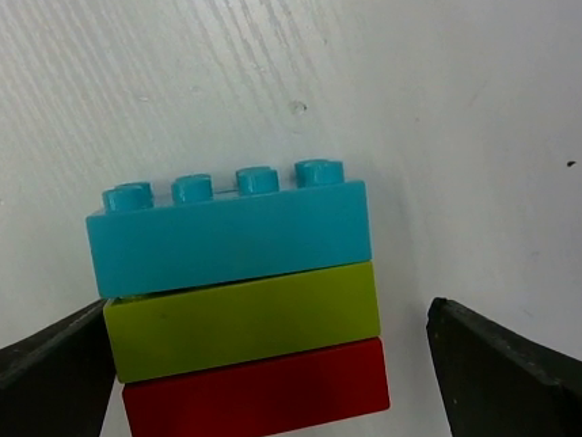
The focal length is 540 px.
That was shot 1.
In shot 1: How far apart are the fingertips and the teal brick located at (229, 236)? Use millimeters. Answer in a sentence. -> Measured at the fingertips, my distance to the teal brick located at (229, 236) is 36mm.
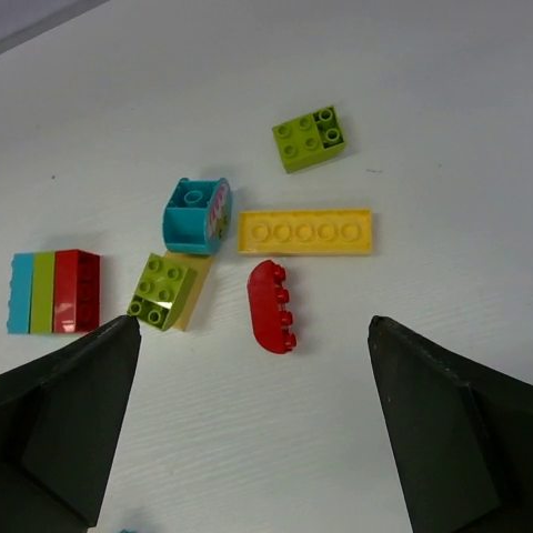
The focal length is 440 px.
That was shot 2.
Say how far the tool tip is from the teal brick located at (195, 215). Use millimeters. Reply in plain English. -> Straight-line range from the fingertips to the teal brick located at (195, 215): 157mm.
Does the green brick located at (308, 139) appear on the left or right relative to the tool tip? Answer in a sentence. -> Relative to the gripper, the green brick located at (308, 139) is on the right.
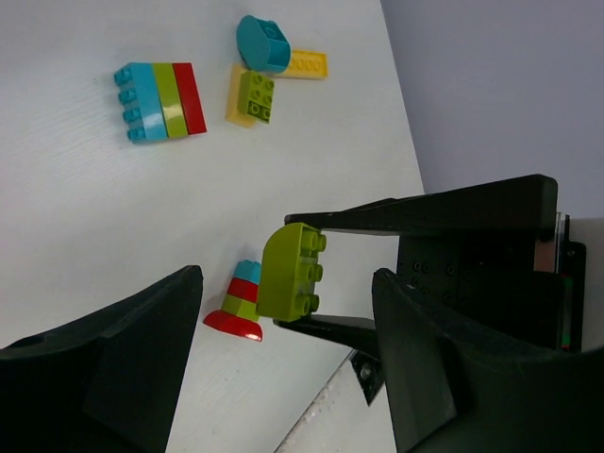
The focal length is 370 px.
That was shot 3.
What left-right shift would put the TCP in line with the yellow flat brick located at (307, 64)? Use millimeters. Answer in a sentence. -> Taken left-right from the claw, the yellow flat brick located at (307, 64) is located 15mm right.
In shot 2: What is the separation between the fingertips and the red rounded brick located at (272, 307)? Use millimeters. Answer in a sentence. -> The distance separating the red rounded brick located at (272, 307) from the fingertips is 139mm.
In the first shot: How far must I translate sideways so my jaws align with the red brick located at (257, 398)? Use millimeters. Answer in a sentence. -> The left/right displacement of the red brick located at (257, 398) relative to the tool tip is 3mm left.
